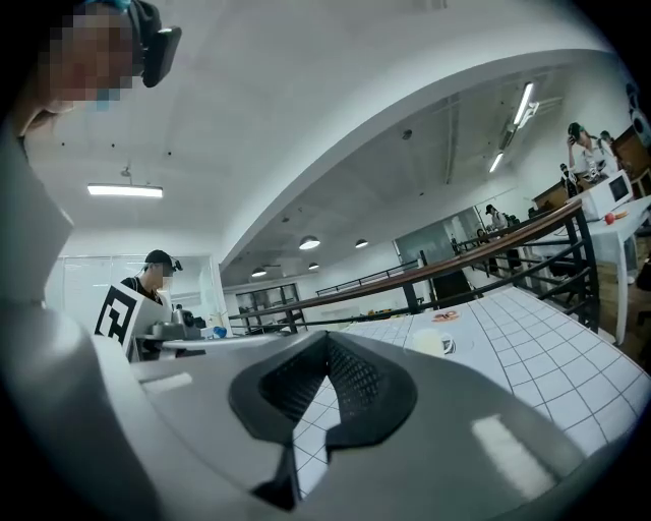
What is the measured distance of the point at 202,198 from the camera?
2.326m

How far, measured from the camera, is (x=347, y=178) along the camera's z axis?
121.78 inches

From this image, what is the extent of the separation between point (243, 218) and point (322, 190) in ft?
6.382

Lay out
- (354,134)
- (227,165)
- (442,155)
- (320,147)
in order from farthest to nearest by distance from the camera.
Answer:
1. (442,155)
2. (227,165)
3. (320,147)
4. (354,134)

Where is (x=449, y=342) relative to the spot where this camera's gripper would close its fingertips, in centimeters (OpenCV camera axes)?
(40.7, 22.1, 27.6)

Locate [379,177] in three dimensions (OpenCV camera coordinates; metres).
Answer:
(1.276, -1.920, 3.282)

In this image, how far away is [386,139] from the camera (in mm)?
2247

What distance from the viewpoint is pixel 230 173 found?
2.087 m

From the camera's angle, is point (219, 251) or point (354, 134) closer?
point (354, 134)

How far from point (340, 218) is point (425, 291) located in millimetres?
3135

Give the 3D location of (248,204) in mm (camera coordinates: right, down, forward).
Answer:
(-1034, -728, 1860)

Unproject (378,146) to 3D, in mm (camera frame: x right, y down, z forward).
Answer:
(970, -2068, 2367)

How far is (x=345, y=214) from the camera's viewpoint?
4.561 metres

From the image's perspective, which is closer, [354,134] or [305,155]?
[354,134]

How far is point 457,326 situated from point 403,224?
16.053 ft

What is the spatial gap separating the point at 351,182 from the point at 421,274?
120.29 inches

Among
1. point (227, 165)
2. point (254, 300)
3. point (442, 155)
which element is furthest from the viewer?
point (254, 300)

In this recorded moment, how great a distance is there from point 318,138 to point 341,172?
192.9 centimetres

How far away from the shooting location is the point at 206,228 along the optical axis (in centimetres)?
240.3

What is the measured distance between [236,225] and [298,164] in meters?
1.447

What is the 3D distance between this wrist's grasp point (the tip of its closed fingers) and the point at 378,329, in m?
0.755

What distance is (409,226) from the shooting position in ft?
14.980

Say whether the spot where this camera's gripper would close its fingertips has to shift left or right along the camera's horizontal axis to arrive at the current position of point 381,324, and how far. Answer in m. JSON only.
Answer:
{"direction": "right", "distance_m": 0.318}

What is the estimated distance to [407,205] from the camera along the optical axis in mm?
4550

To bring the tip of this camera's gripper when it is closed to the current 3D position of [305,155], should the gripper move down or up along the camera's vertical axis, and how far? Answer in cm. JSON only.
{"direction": "up", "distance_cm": 98.1}

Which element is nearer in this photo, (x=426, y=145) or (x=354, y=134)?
(x=354, y=134)

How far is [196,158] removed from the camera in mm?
1614
